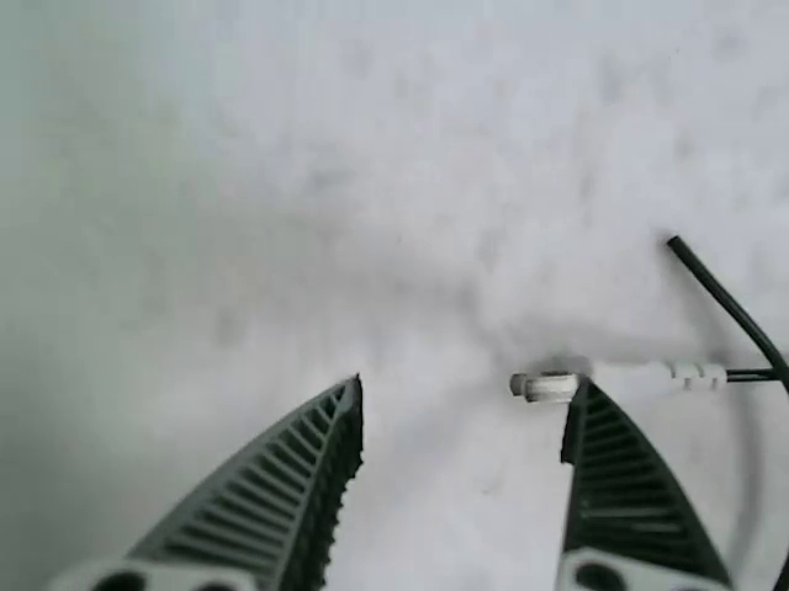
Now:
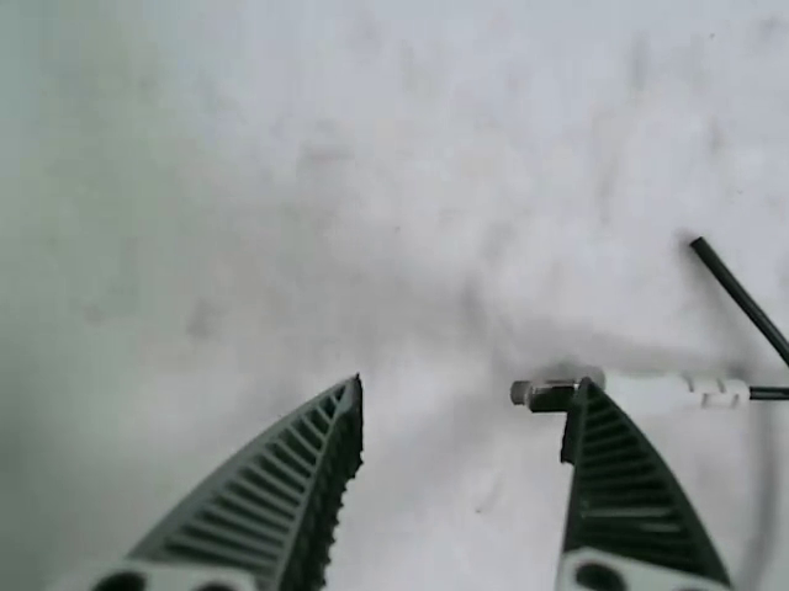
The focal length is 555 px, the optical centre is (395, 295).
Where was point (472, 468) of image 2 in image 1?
[473, 456]
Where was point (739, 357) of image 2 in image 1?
[716, 343]
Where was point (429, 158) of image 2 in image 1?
[424, 167]
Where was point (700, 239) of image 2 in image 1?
[676, 238]
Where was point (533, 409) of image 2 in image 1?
[530, 399]
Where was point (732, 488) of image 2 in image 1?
[715, 464]
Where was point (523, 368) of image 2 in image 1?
[520, 361]
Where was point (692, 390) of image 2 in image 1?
[674, 376]
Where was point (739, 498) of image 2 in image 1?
[721, 473]
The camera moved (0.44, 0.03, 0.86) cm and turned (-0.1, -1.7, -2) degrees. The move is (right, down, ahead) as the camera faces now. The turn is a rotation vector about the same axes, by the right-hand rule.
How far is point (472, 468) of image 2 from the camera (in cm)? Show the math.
Same point in image 1: (473, 456)
Lens distortion: small
Corrected for the turn = (473, 456) rotated by (0.1, 1.7, 2) degrees = (484, 459)
Disparity in x = 484 - 472 = 12 px
Pixels from centre = 484 - 395 = 89 px
Depth = (focal length · move right - pixels from centre · move ahead) / disparity = (555 · 0.44 - 89 · 0.86) / 12 = (244.2 - 76.54) / 12 = 167.66 / 12 = 14.0 cm
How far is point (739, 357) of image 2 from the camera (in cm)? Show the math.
Same point in image 1: (716, 343)
Lens distortion: small
Corrected for the turn = (716, 343) rotated by (0.1, 1.7, 2) degrees = (736, 355)
Disparity in x = 736 - 739 = -3 px, too small to triangulate
Estimated depth ≈ 13.6 cm
